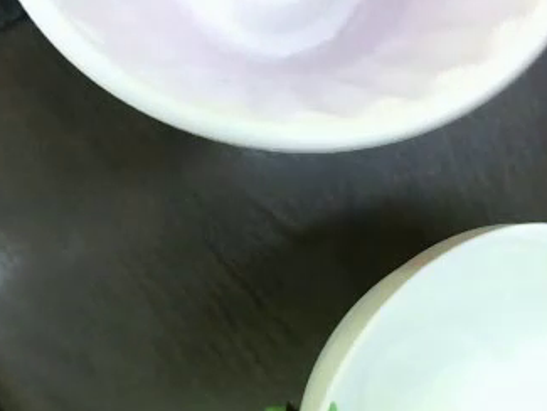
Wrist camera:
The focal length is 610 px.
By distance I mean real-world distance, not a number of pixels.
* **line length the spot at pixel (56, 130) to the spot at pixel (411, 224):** 12 centimeters
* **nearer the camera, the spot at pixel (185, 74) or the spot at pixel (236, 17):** The spot at pixel (185, 74)
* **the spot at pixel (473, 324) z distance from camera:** 14 centimeters
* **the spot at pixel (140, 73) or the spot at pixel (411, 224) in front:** The spot at pixel (140, 73)
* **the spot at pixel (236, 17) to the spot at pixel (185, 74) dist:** 9 centimeters
